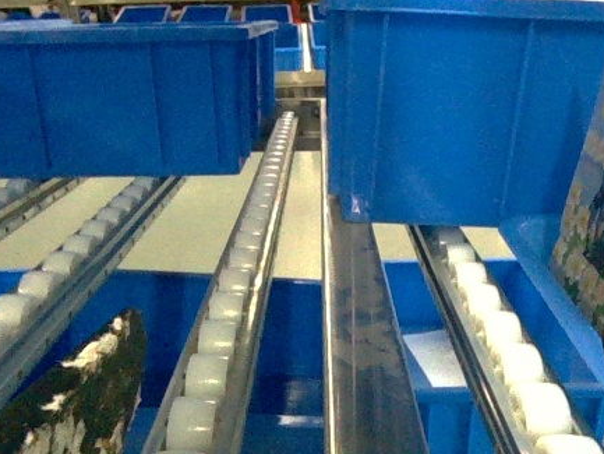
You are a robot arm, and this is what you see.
How far back from the lens is the conveyor located at (221,340)? Measure in cm. Number only. (Use 'skip' if it's out of view.)
34.6

